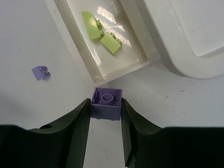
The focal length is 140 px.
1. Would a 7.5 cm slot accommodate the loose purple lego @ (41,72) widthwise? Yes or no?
Yes
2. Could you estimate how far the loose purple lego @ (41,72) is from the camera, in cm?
34.0 cm
